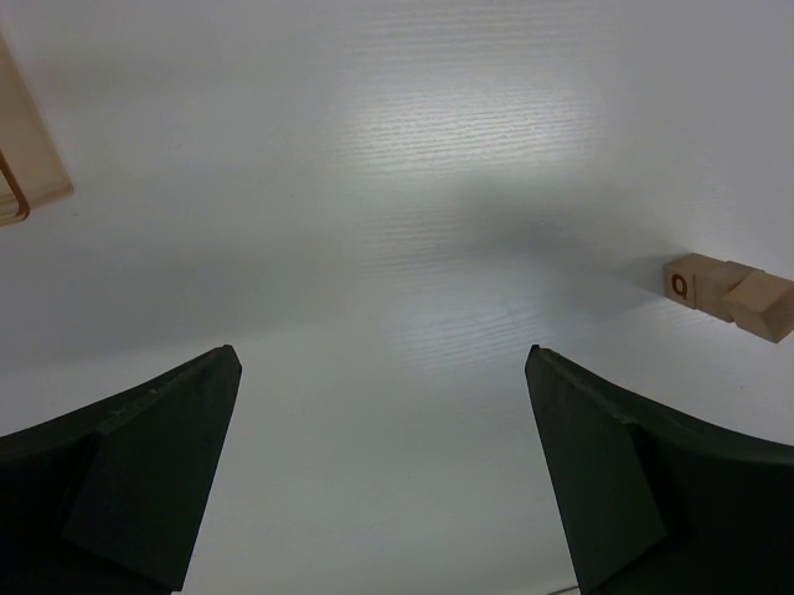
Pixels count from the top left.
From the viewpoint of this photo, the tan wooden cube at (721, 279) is 32.9 centimeters away.
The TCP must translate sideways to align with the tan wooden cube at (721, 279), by 22.6 centimeters to the right.
